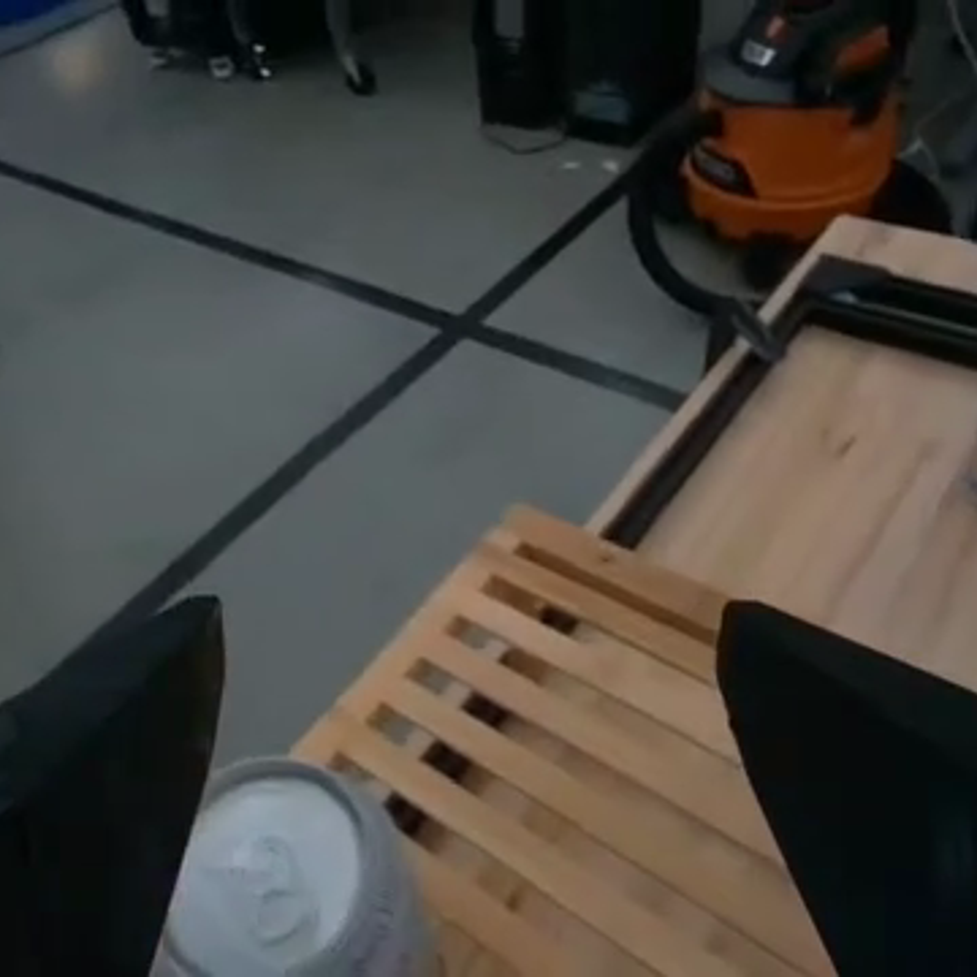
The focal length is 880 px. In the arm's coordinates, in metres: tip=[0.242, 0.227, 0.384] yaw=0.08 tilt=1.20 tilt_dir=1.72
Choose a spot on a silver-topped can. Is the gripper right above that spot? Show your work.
Silver-topped can: pixel (286, 869)
Spot straight below the gripper: below the image
Error right in the image ~ -0.056 m
Error up in the image ~ 0.025 m
Image right, in the arm's axes = (cos(yaw), sin(yaw)) = (cos(0.08), sin(0.08)) = (0.997, 0.080)
Image up, in the arm's axes = (-sin(yaw), cos(yaw)) = (-0.080, 0.997)
Move = error right * image right + error up * image up = -0.056 * (0.997, 0.080) + 0.025 * (-0.080, 0.997) = (-0.058, 0.020) m
New position = tip + move = (0.242, 0.227) + (-0.058, 0.020) = (0.184, 0.247) m
Length of the move = sqrt((-0.058)**2 + 0.020**2) = 0.061 m
Lined up (within 0.02 m)? 0.061 >= 0.02, so no
